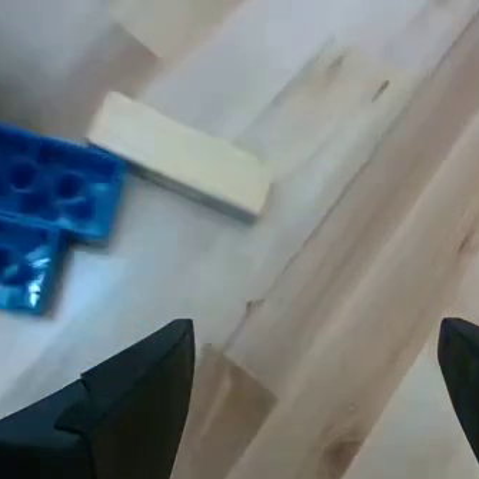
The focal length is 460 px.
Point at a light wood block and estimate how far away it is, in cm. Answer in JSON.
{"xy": [180, 152], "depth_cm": 19.1}
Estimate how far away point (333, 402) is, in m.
0.209
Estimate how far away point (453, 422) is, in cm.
22.5
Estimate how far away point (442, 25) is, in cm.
26.3
